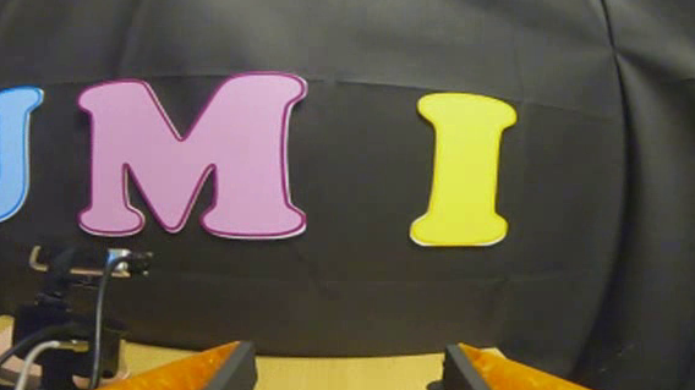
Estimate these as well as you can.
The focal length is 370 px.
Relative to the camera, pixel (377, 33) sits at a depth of 50.8 cm.
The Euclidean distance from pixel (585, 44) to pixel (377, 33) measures 44.1 cm.
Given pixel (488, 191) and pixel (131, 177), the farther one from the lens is pixel (488, 191).
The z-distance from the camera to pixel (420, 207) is 55.4 cm.
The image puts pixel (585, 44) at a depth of 55.7 cm.
